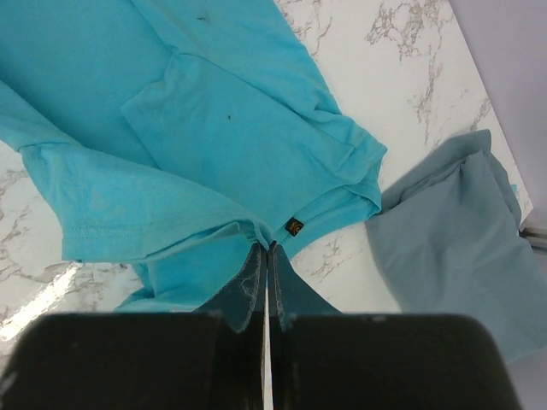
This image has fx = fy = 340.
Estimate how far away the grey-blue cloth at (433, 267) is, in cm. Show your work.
Real size ≈ 16.7 cm
Edge pixels: (388, 285), (517, 235)
Size in the image = √((517 − 388)² + (285 − 235)²) = 138 px
Distance = focal length × real size ÷ size in the image = 340 × 16.7 ÷ 138 = 41.1 cm
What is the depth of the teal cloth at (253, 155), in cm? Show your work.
Real size ≈ 30.7 cm
Edge pixels: (22, 155), (382, 155)
Size in the image = 382 − 22 = 360 px
Distance = focal length × real size ÷ size in the image = 340 × 30.7 ÷ 360 = 29.0 cm
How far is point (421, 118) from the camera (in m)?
0.404
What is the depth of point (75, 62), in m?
0.248
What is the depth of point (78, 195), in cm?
19.9
